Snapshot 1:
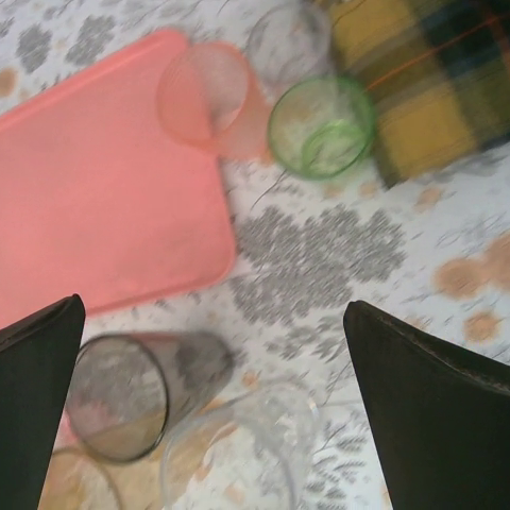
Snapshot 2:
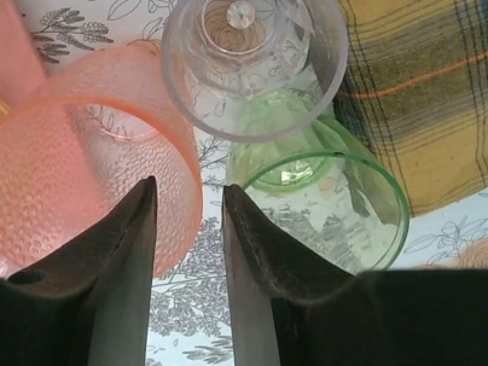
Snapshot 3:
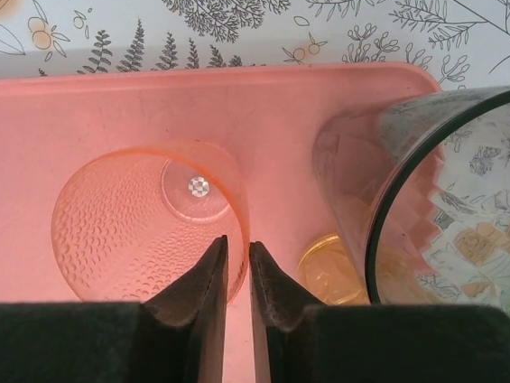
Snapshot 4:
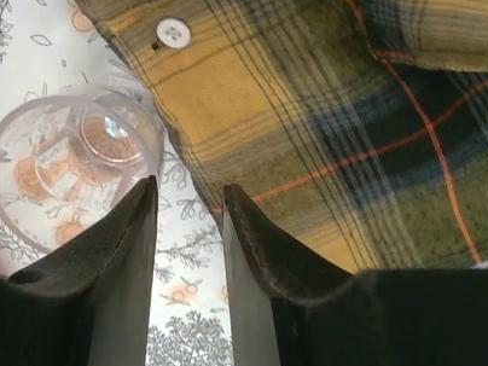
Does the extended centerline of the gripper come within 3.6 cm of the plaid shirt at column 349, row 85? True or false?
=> false
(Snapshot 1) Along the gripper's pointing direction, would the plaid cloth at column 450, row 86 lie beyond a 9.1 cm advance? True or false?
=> true
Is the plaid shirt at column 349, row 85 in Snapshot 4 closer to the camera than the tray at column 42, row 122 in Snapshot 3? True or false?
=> true
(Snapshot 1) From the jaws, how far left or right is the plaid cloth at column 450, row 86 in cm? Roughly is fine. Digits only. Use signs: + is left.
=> -17
